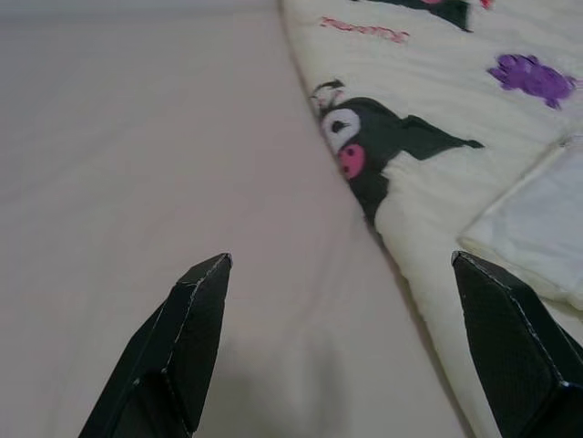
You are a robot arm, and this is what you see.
Query: In the actual world, pixel (526, 191) is how far from pixel (539, 318), in inches? Roughly is fine. Number only.
Result: 11
Query: please estimate depth for pixel (522, 196)
Answer in inches. Roughly is fine. Number only.
Result: 12
Query: I'm trying to tell which is farther from the camera, pixel (458, 103) or pixel (526, 191).
Result: pixel (458, 103)
Query: From where this photo was taken, how far away is pixel (539, 318), in inches? Roughly is fine. Number only.
Result: 3
Query: What's the depth of pixel (511, 18) in this frame, in inches? Roughly is fine. Number only.
Result: 22
Query: How far from the camera would you say pixel (223, 97) is, in inches? Roughly is fine. Number only.
Result: 20
Query: the depth at pixel (209, 367), in inches? Roughly is fine. Number only.
Result: 3
Query: Q: distance between pixel (511, 18) and pixel (223, 97), in inches? Roughly is fine. Number only.
Result: 18
